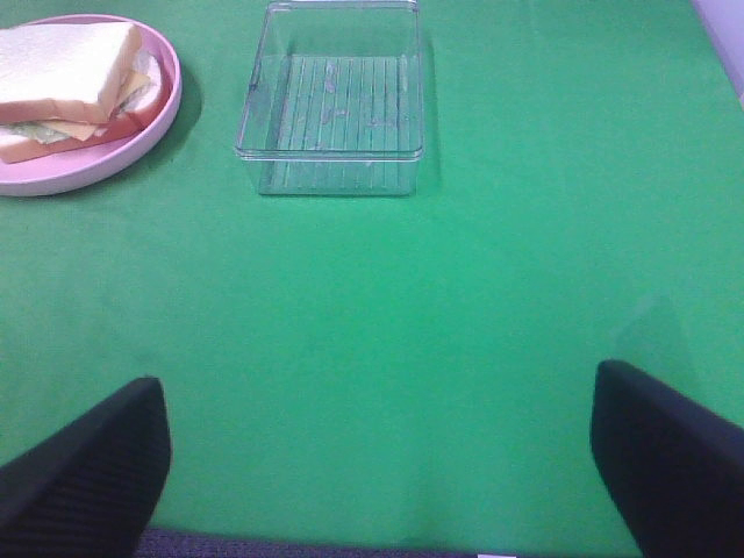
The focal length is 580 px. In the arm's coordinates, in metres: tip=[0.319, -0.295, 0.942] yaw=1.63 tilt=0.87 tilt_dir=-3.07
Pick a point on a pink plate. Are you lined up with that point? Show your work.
Pink plate: pixel (65, 171)
Spot straight below the gripper: (369, 514)
Offset right in the image ≈ -0.218 m
Offset up in the image ≈ 0.230 m
Image right, in the arm's axes = (cos(yaw), sin(yaw)) = (cos(1.63), sin(1.63)) = (-0.059, 0.998)
Image up, in the arm's axes = (-sin(yaw), cos(yaw)) = (-0.998, -0.059)
Move = offset right × image right + offset up × image up = -0.218 × (-0.059, 0.998) + 0.230 × (-0.998, -0.059) = (-0.217, -0.231) m
New position = tip + move = (0.319, -0.295) + (-0.217, -0.231) = (0.102, -0.526) m
Distance to move = √((-0.217)² + (-0.231)²) = 0.317 m
Lined up (within 0.02 m)? 0.317 ≥ 0.02, so no
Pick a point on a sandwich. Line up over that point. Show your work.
Sandwich: pixel (81, 84)
Spot straight below the gripper: (369, 514)
Offset right in the image ≈ -0.216 m
Offset up in the image ≈ 0.301 m
Image right, in the arm's axes = (cos(yaw), sin(yaw)) = (cos(1.63), sin(1.63)) = (-0.059, 0.998)
Image up, in the arm's axes = (-sin(yaw), cos(yaw)) = (-0.998, -0.059)
Move = offset right × image right + offset up × image up = -0.216 × (-0.059, 0.998) + 0.301 × (-0.998, -0.059) = (-0.288, -0.233) m
New position = tip + move = (0.319, -0.295) + (-0.288, -0.233) = (0.031, -0.528) m
Distance to move = √((-0.288)² + (-0.233)²) = 0.370 m
Already lined up (within 0.02 m)? 0.370 ≥ 0.02, so no
